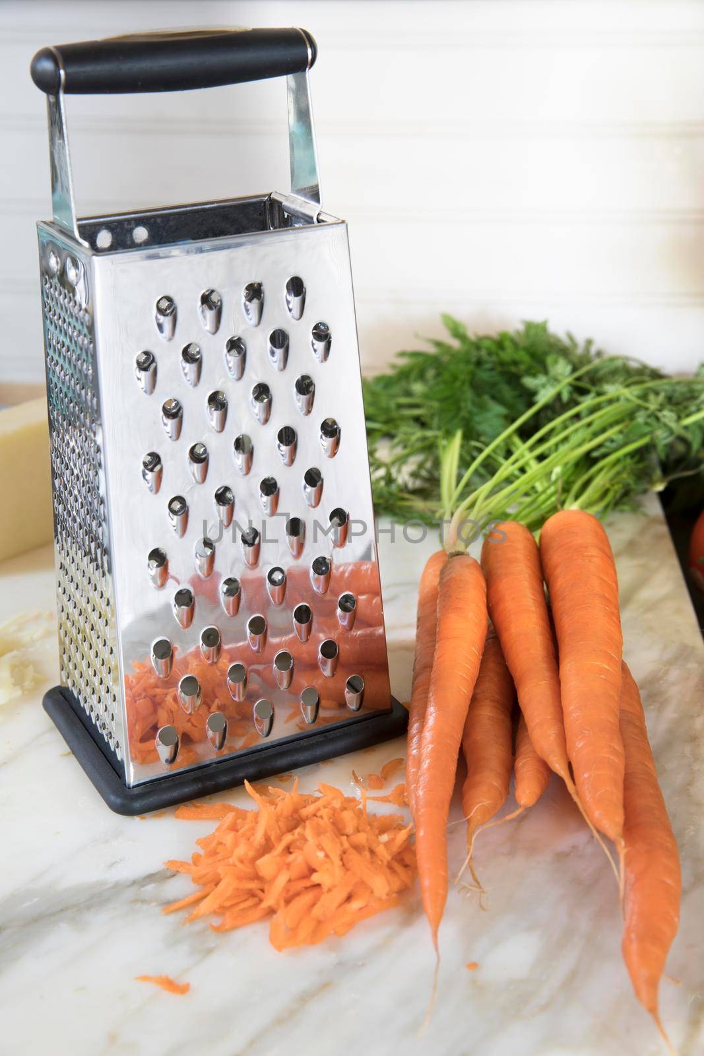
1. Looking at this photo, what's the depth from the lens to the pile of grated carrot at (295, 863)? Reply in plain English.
Measured from the camera, the pile of grated carrot at (295, 863) is 0.460 m away.
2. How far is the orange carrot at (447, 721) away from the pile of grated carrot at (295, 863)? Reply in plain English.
The estimated distance from the pile of grated carrot at (295, 863) to the orange carrot at (447, 721) is 0.074 m.
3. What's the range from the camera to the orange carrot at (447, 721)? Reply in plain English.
From where the picture was taken, the orange carrot at (447, 721) is about 0.501 m away.
